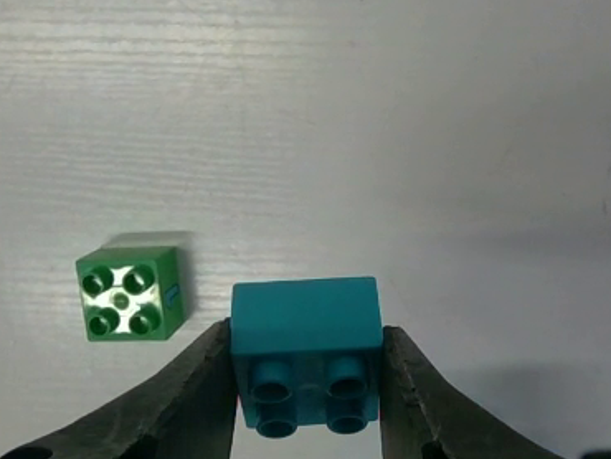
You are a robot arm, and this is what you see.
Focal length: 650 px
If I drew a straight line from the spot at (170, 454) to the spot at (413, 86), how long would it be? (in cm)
16.7 cm
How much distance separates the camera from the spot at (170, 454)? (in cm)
8.7 cm
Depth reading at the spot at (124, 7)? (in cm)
23.3 cm
